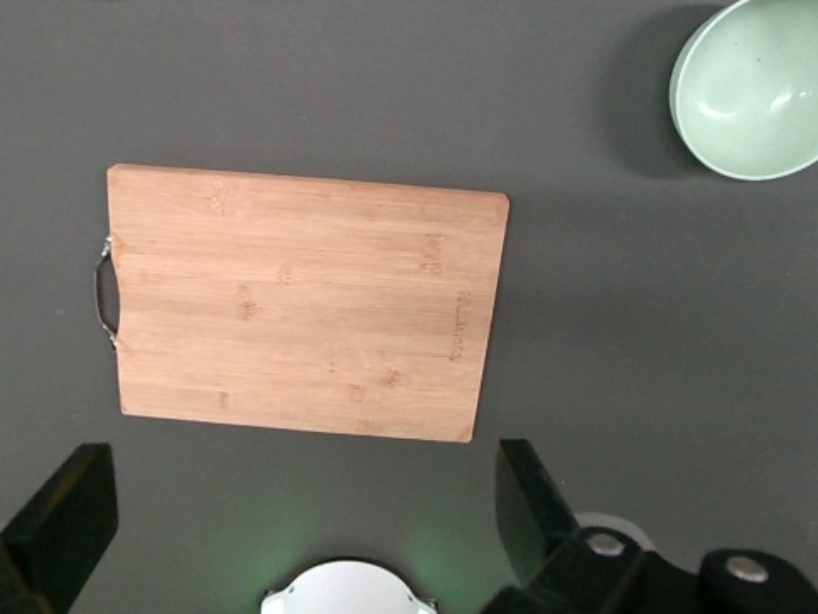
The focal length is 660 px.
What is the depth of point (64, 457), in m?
0.644
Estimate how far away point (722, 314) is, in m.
0.571
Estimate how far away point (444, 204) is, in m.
0.535
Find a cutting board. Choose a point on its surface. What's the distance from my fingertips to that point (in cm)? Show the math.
Where the fingertips would meet: pixel (308, 483), depth ≈ 16.4 cm
Cutting board: pixel (289, 304), depth ≈ 56.9 cm
Forward = object depth − fingertip depth = 56.9 − 16.4 = 40.5 cm
Right of the fingertips ≈ -4.2 cm
Down from the fingertips ≈ -0.3 cm
Distance = √(forward² + right² + down²) = √(40.5² + (-4.2)² + (-0.3)²) = 40.7 cm
